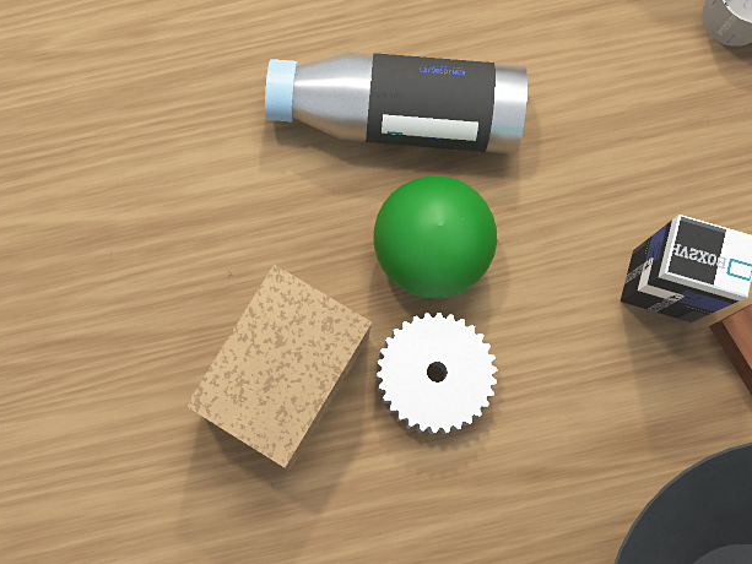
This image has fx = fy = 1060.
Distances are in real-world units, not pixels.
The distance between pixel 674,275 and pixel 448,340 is 11 cm.
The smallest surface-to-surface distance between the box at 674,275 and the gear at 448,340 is 7 cm.
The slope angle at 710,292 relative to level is 89°.
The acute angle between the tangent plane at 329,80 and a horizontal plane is 20°.
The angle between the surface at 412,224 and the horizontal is 24°.
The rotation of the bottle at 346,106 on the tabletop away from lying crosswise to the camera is 5°.
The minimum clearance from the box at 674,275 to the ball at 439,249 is 7 cm.
